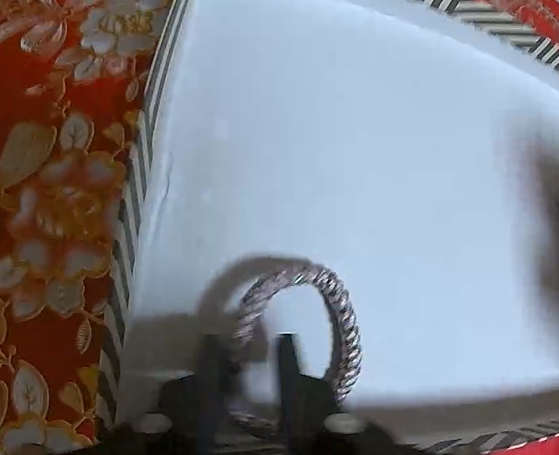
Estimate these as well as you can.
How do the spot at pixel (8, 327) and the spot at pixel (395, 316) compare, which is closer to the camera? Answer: spot at pixel (8, 327)
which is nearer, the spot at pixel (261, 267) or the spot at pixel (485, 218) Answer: spot at pixel (261, 267)
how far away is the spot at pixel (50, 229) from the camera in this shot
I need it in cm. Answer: 13.3
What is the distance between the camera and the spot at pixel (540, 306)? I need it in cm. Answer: 17.4
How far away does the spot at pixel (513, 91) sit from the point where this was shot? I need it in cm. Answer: 22.2
